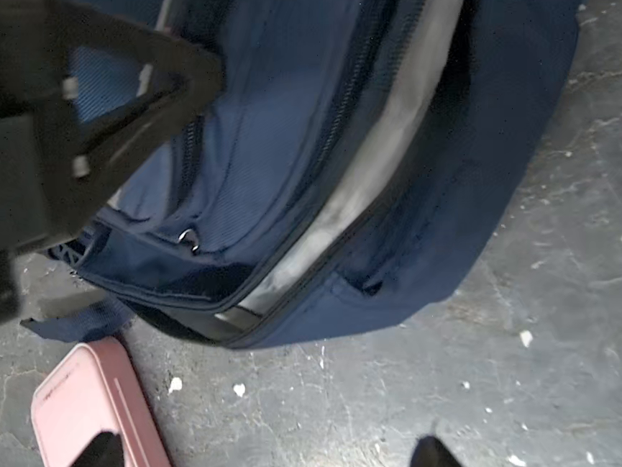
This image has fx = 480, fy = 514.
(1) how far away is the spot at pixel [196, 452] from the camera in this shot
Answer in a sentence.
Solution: Relative to the camera, the spot at pixel [196, 452] sits at a depth of 30.7 cm.
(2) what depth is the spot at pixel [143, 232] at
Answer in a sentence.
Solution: The range from the camera to the spot at pixel [143, 232] is 19.4 cm.
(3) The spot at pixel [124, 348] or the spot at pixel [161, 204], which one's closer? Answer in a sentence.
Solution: Of the spot at pixel [124, 348] and the spot at pixel [161, 204], the one nearer the lens is the spot at pixel [161, 204].
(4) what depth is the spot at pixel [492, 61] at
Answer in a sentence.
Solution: The scene depth at the spot at pixel [492, 61] is 18.4 cm.
